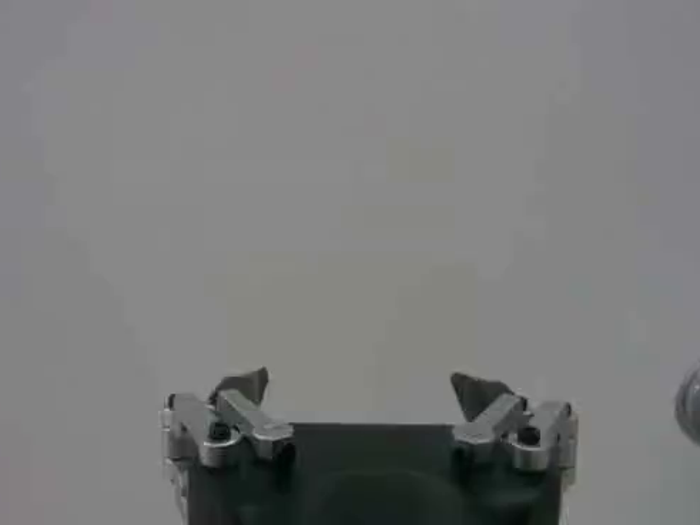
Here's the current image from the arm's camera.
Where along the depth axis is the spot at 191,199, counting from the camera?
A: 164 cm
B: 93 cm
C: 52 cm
C: 52 cm
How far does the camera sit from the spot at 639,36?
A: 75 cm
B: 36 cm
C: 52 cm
C: 52 cm
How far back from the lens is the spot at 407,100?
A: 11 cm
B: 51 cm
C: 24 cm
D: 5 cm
B: 51 cm
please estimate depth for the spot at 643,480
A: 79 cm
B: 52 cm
B: 52 cm
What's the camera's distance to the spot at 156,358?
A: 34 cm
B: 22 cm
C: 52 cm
C: 52 cm
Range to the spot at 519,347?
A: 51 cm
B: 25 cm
A: 51 cm
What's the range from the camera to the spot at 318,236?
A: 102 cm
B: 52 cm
B: 52 cm
